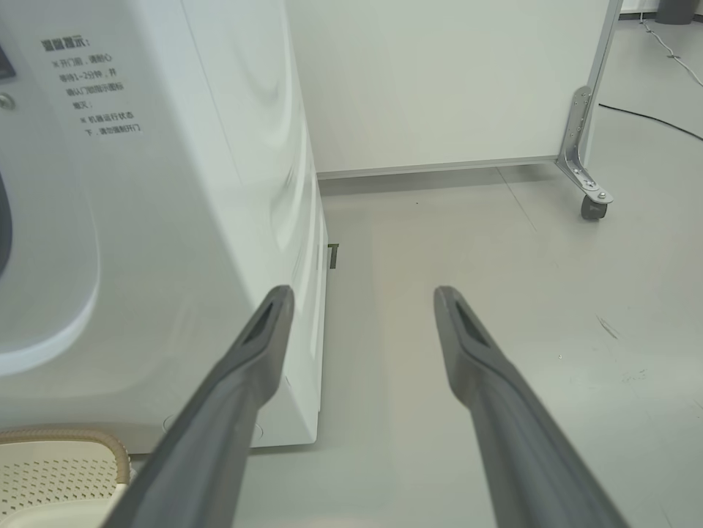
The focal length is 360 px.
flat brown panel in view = Nope
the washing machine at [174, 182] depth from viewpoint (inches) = 7.4
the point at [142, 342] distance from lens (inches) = 10.9
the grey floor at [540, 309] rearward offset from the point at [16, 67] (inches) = 16.4
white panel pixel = [452, 80]
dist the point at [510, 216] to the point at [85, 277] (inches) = 29.6
